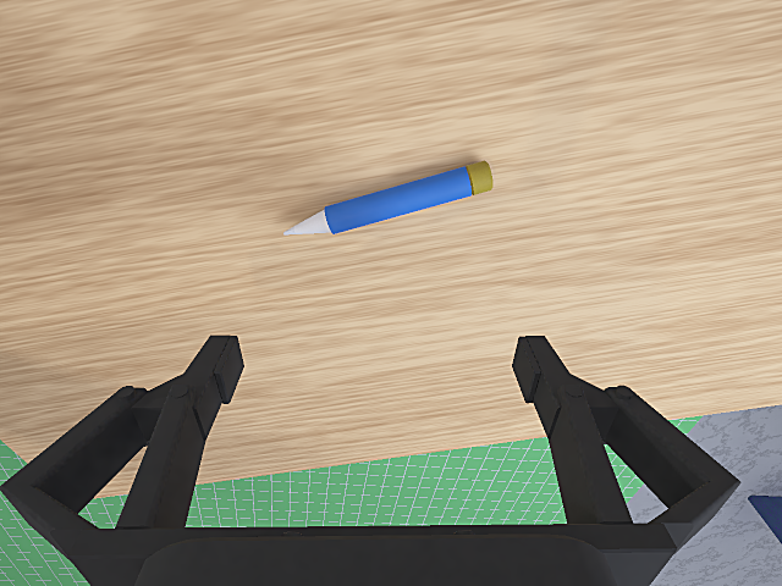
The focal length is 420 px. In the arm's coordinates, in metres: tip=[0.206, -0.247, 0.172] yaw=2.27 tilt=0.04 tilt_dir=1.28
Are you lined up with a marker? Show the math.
Marker: pixel (398, 200)
Where the gripper would land: (376, 242)
Gap right in the image ≈ 0.010 m
Gap up in the image ≈ 0.028 m
Image right, in the arm's axes = (cos(yaw), sin(yaw)) = (cos(2.27), sin(2.27)) = (-0.644, 0.765)
Image up, in the arm's axes = (-sin(yaw), cos(yaw)) = (-0.765, -0.644)
Move = gap right * image right + gap up * image up = 0.010 * (-0.644, 0.765) + 0.028 * (-0.765, -0.644) = (-0.028, -0.010) m
New position = tip + move = (0.206, -0.247) + (-0.028, -0.010) = (0.178, -0.257) m
Distance to move = sqrt((-0.028)^2 + (-0.010)^2) = 0.030 m
Lined up (within 0.02 m)? 0.030 >= 0.02, so no
